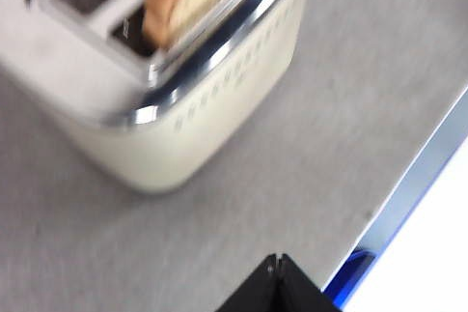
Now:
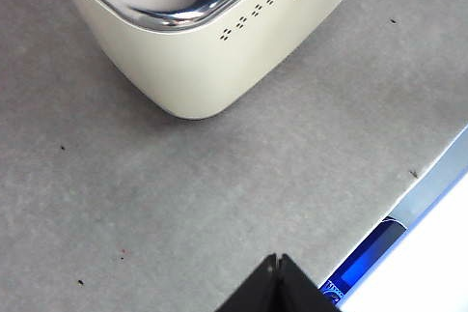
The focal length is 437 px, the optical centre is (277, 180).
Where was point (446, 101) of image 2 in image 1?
[386, 148]
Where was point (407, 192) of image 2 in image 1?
[362, 234]
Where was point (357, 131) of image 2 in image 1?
[311, 184]
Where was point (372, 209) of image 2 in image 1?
[335, 251]
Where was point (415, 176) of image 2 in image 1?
[370, 215]
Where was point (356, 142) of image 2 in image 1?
[311, 193]
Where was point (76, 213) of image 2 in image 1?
[57, 291]
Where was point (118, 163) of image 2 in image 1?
[93, 239]
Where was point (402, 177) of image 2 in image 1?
[358, 218]
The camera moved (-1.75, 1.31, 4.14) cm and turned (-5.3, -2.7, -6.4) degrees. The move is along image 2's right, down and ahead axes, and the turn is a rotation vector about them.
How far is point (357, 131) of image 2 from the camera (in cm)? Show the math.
Same point in image 1: (311, 184)
Lens distortion: small
With the camera's turn undone = (311, 184) rotated by (5.3, 2.7, 6.4) degrees = (334, 148)
Parallax in x = 334 - 357 = -23 px
Pixels from centre = 334 - 277 = 57 px
Depth = (focal length · move right - pixels from centre · move ahead) / parallax = (437 · (-1.75) - 57 · 4.14) / (-23) = (-764.75 - 235.98) / (-23) = -1000.73 / (-23) = 43.5 cm
